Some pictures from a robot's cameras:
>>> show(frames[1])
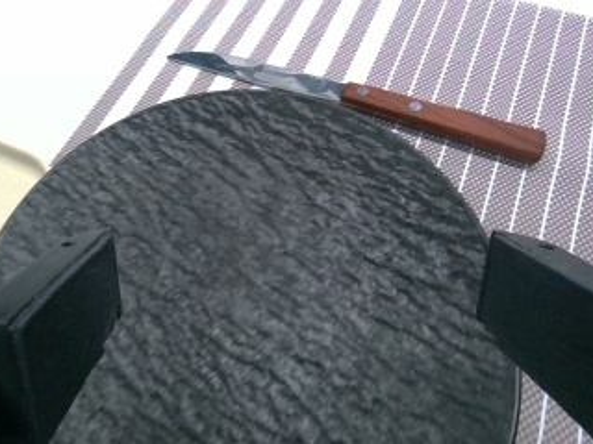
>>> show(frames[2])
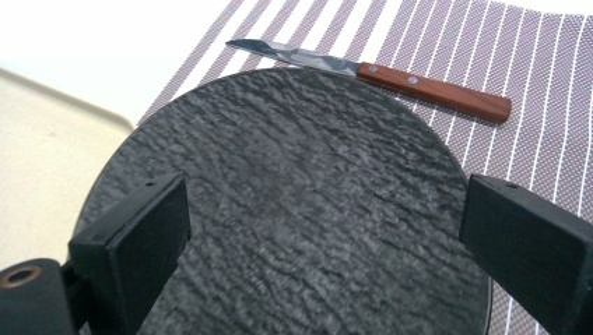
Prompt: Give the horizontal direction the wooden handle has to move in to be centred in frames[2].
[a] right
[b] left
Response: b

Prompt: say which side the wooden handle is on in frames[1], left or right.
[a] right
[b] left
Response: a

